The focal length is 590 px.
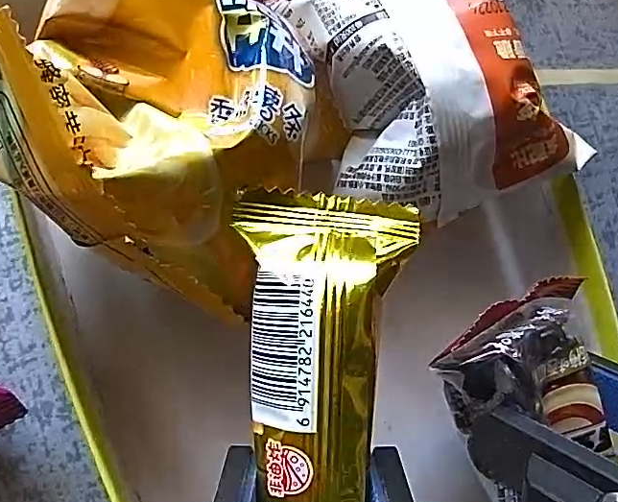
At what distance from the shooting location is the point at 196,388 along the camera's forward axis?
0.155 metres

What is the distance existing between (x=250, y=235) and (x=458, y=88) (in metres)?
0.064

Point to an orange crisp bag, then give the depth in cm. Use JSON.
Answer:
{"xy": [156, 76], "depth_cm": 12.3}

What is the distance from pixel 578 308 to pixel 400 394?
66mm

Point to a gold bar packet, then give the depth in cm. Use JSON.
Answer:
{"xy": [310, 400], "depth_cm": 10.5}

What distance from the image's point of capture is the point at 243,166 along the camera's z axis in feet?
0.367

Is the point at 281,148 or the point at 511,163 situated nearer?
the point at 281,148

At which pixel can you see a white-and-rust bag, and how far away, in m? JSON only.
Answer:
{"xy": [434, 83], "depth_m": 0.136}

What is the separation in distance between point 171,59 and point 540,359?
0.114 metres

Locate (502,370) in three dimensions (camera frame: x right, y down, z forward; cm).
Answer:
(4.7, 2.8, 13.5)

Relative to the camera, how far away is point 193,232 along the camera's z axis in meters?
0.111

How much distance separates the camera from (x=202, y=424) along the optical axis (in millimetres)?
154

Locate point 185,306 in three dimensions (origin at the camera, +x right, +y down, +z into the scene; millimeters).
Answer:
(-34, 15, 158)

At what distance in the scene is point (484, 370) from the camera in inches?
5.41

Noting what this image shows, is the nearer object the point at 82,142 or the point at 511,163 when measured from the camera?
the point at 82,142

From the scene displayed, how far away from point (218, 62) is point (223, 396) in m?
0.088

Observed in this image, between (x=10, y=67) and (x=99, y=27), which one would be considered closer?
(x=10, y=67)

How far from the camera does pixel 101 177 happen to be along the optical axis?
10.1 centimetres

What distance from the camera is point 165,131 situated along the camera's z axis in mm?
111

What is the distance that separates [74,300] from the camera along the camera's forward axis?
14.9 centimetres
